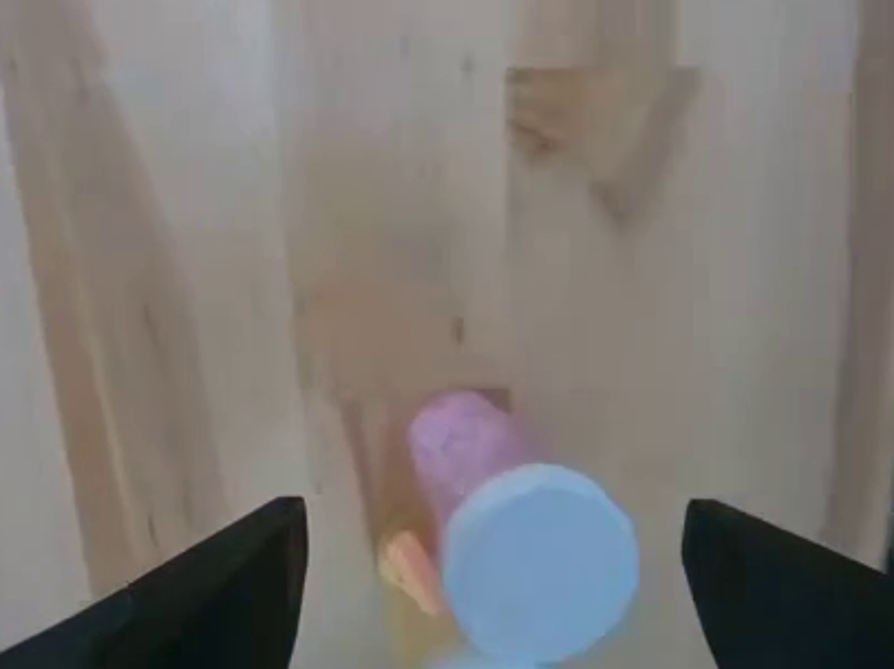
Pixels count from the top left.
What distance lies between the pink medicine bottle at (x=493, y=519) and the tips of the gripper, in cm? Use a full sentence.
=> Distance from the claw tips to the pink medicine bottle at (x=493, y=519) is estimated at 2.0 cm.
